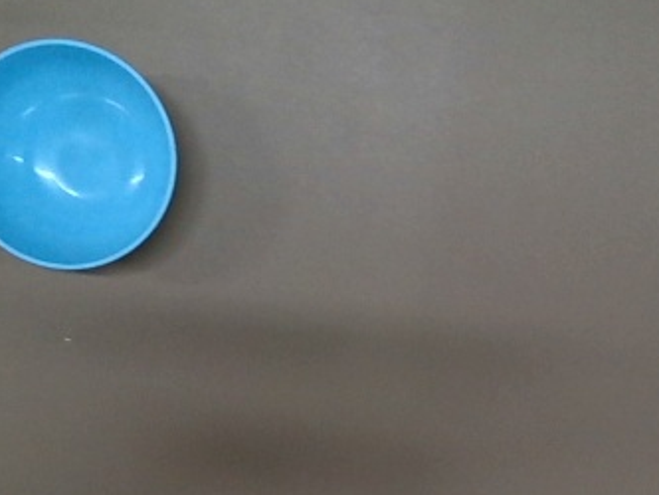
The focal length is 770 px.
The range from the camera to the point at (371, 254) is 52.9 centimeters.
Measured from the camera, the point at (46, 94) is 49.7 centimeters away.
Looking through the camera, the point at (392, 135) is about 52.3 centimeters away.
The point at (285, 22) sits 51.8 centimeters from the camera.
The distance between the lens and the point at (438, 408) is 53.7 centimeters.
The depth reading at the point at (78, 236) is 50.7 centimeters.
